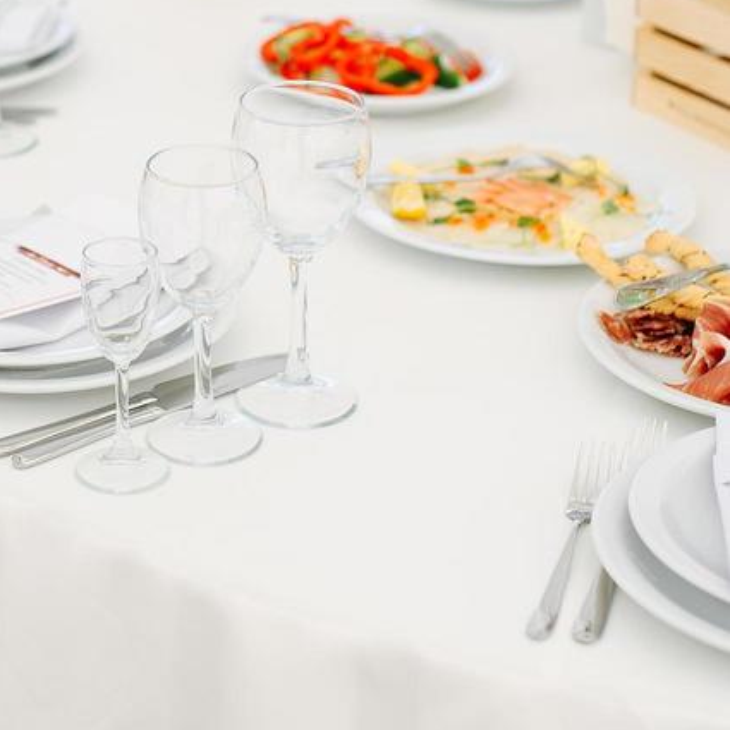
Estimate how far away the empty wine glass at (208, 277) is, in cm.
120.0
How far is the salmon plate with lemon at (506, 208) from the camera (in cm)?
154.0
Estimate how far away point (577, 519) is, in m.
1.176
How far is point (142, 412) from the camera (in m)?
1.315
